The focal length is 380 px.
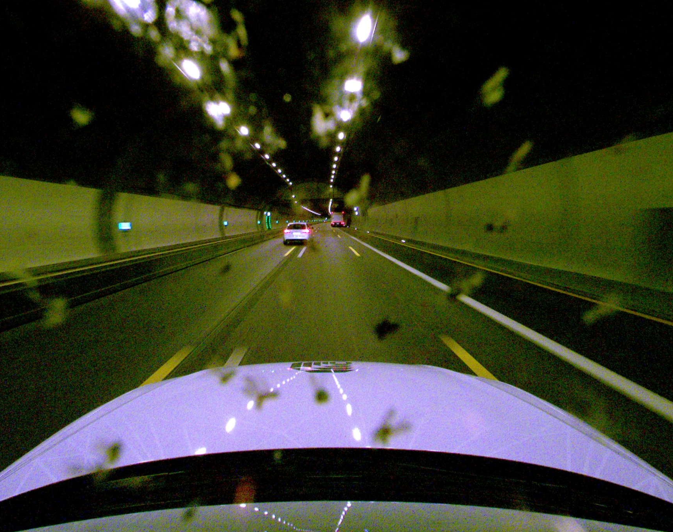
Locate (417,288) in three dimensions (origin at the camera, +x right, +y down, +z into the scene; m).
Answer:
(1.76, 0.46, 8.56)

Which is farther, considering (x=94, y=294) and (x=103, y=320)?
(x=94, y=294)

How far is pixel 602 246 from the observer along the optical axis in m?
9.34

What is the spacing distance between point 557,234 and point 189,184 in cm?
2240

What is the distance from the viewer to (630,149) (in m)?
8.17

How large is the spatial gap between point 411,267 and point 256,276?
4.89 meters

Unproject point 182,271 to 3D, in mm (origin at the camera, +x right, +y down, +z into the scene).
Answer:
(-4820, 152, 11623)

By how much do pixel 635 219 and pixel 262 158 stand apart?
29.7m

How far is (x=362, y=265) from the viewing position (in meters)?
12.9

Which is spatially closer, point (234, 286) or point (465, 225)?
point (234, 286)

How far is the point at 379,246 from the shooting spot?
22089 mm

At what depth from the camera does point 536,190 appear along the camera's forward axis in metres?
12.0

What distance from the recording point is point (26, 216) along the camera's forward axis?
12169mm

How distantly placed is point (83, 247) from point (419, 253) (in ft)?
46.9

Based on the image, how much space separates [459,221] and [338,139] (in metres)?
13.4

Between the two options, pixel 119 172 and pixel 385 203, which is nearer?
pixel 119 172

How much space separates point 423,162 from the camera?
20.8 meters

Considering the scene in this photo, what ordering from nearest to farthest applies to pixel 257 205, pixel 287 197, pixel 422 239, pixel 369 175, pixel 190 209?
pixel 422 239
pixel 190 209
pixel 369 175
pixel 257 205
pixel 287 197

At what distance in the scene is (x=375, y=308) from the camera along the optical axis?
681cm

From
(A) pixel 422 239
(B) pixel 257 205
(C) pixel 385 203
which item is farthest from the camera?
(B) pixel 257 205

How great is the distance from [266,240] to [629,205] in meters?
24.7

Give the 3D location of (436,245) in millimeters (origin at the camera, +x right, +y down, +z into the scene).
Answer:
(5250, -1113, 20350)

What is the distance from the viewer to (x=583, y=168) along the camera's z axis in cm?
968
